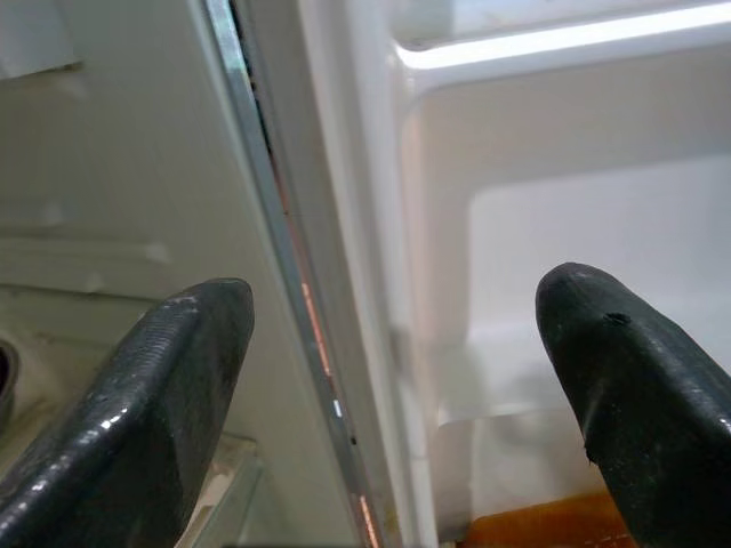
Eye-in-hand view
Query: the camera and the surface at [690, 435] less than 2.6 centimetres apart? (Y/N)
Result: N
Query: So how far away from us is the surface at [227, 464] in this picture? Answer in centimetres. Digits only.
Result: 42.8
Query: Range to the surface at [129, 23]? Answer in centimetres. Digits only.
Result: 24.4
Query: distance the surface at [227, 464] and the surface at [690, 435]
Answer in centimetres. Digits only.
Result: 43.5
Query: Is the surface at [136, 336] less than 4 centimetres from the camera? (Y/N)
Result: N
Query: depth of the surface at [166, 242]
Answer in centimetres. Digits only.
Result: 33.6
